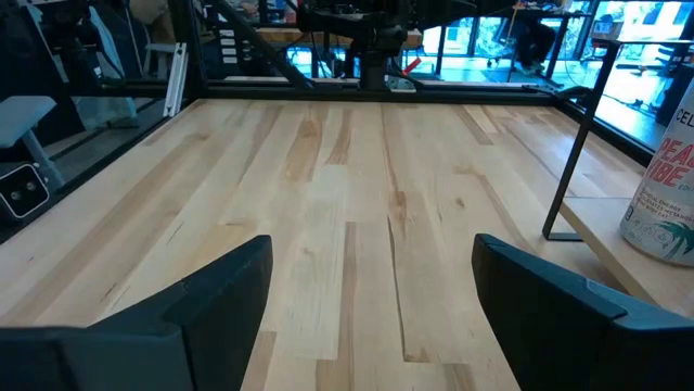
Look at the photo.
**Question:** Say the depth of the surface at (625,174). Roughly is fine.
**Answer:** 48 centimeters.

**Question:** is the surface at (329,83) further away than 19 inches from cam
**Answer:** Yes.

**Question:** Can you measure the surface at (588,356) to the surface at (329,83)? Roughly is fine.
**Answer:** 81 centimeters.

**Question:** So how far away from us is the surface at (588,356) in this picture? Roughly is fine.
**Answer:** 6 centimeters.

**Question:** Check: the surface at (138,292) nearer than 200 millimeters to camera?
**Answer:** No.

